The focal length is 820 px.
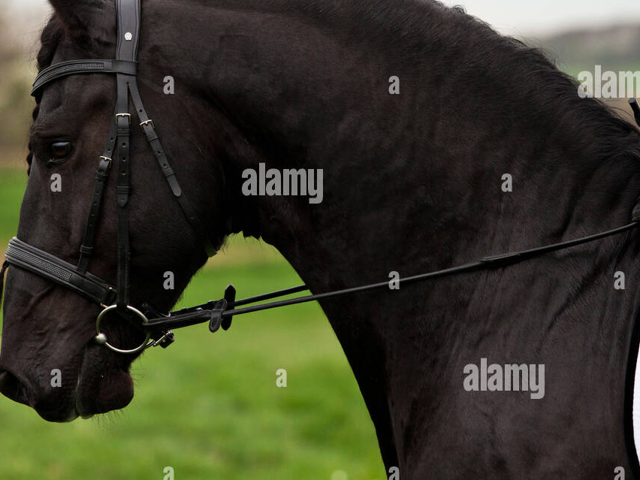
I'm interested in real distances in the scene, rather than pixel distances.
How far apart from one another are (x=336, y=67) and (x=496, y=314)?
105 centimetres

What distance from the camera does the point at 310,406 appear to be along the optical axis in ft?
39.6

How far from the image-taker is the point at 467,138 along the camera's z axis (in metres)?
2.95

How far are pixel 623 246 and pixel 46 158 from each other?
211cm

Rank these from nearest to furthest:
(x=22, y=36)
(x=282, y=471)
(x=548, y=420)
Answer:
1. (x=548, y=420)
2. (x=22, y=36)
3. (x=282, y=471)

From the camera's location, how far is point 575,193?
2.98 metres

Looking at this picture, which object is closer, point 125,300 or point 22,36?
point 125,300

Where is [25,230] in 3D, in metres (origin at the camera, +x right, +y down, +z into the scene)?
(-1.13, -0.03, 3.08)

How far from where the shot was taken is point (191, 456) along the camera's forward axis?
410 inches

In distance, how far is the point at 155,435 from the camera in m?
11.4

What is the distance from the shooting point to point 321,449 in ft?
35.9

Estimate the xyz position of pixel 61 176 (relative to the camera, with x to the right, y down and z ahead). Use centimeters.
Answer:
(-96, -23, 300)

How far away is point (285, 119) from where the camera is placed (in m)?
2.97

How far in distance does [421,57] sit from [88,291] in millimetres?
1501

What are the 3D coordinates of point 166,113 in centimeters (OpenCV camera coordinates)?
(-56, -46, 296)

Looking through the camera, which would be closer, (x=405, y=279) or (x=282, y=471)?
(x=405, y=279)

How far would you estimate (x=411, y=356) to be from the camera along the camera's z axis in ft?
9.81

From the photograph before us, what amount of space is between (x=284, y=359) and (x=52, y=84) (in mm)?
11659

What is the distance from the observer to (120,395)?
3.14 metres

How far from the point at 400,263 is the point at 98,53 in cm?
136

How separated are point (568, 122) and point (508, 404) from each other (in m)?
1.04

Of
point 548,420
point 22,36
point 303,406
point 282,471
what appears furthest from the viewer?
point 303,406
